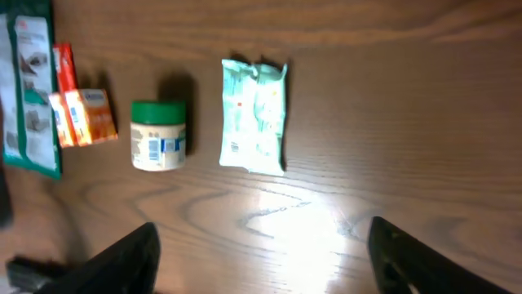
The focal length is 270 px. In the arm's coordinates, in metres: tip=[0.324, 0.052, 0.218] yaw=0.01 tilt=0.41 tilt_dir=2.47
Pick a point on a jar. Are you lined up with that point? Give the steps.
Jar: at (159, 135)
Spot straight below the gripper: (322, 143)
Error right in the image ≈ -0.182 m
Error up in the image ≈ 0.008 m
Image right, in the arm's axes = (cos(yaw), sin(yaw)) = (cos(0.01), sin(0.01)) = (1.000, 0.010)
Image up, in the arm's axes = (-sin(yaw), cos(yaw)) = (-0.010, 1.000)
Move = error right · image right + error up · image up = -0.182 · (1.000, 0.010) + 0.008 · (-0.010, 1.000) = (-0.182, 0.006) m
Goal = tip + move = (0.324, 0.052) + (-0.182, 0.006) = (0.142, 0.058) m
Distance to move = √((-0.182)² + 0.006²) = 0.182 m
Lined up (within 0.02 m)? 0.182 ≥ 0.02, so no
